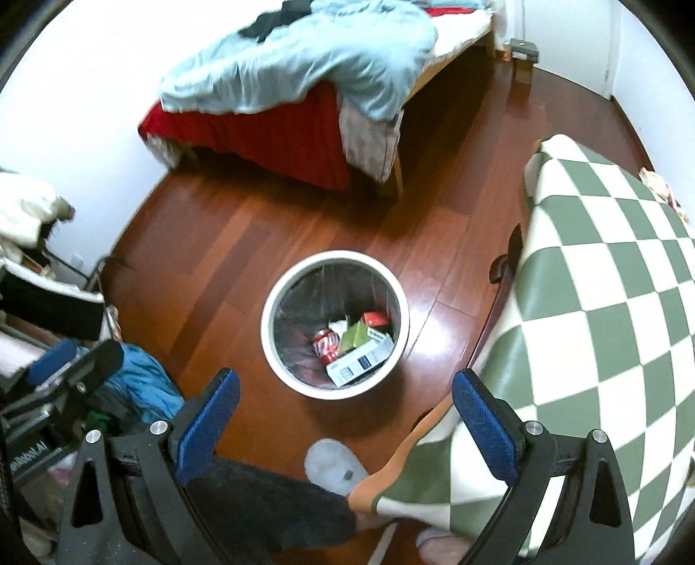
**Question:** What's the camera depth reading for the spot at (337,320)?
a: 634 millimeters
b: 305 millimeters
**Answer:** a: 634 millimeters

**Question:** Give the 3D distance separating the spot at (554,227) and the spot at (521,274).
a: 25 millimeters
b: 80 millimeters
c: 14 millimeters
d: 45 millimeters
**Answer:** b: 80 millimeters

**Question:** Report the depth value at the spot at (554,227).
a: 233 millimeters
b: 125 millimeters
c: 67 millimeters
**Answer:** a: 233 millimeters

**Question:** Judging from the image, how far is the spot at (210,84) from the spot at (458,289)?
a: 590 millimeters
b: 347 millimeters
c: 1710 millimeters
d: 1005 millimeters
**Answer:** d: 1005 millimeters

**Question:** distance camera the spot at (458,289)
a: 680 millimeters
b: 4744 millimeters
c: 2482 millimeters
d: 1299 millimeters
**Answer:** a: 680 millimeters

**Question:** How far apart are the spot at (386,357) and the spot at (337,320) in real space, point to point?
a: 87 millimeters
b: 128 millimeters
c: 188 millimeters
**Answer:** c: 188 millimeters

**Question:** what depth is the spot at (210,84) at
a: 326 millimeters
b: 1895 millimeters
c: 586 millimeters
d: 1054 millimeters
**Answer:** c: 586 millimeters

